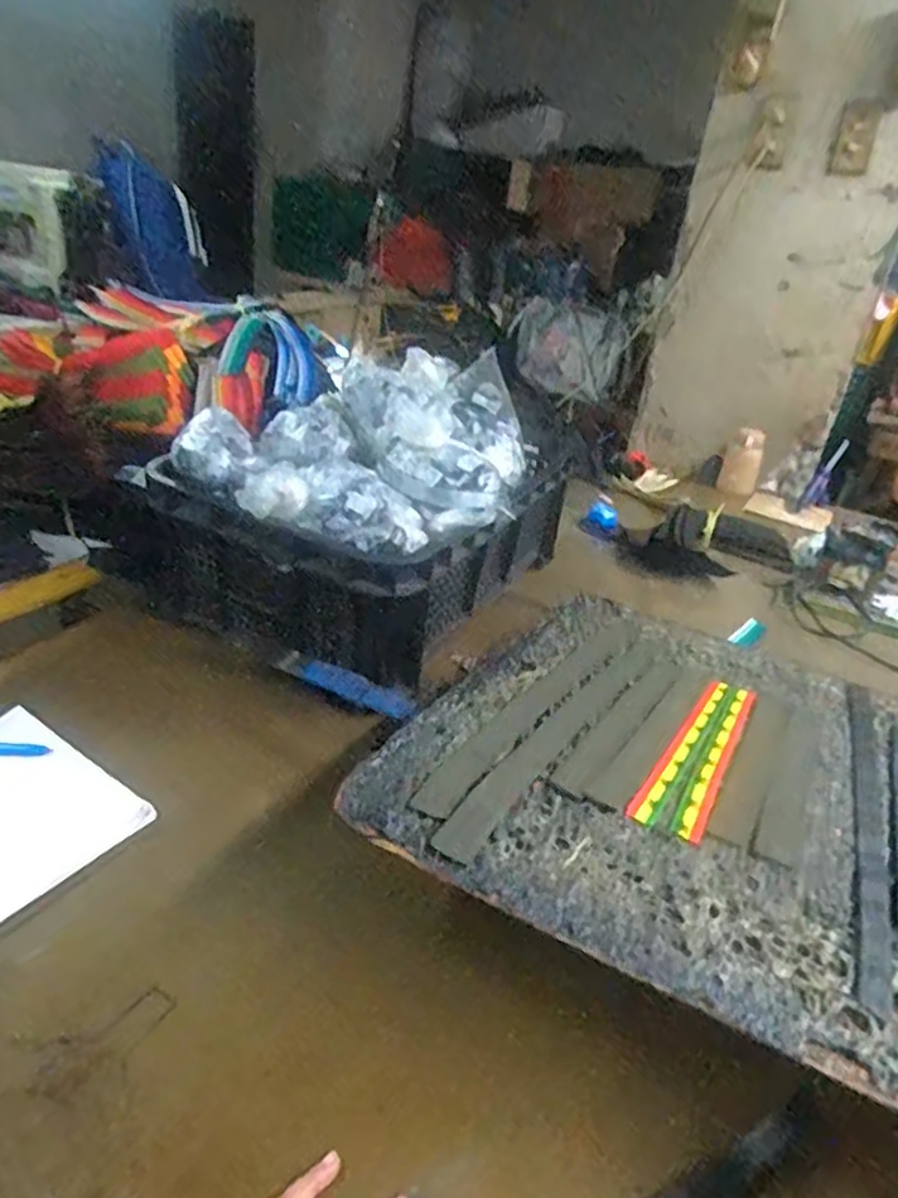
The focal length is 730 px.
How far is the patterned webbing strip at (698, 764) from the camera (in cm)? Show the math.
Edge pixels: (719, 681), (660, 831)
Physical size: about 13.3 cm
Apparent size = sqrt((719 - 660)^2 + (831 - 681)^2) = 161 px
Depth = focal length * physical size / apparent size = 730 * 13.3 / 161 = 60.3 cm
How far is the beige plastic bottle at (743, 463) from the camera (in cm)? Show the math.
Edge pixels: (751, 427), (733, 498)
Physical size: about 16.7 cm
Apparent size = sqrt((751 - 733)^2 + (498 - 427)^2) = 73 px
Depth = focal length * physical size / apparent size = 730 * 16.7 / 73 = 167.0 cm
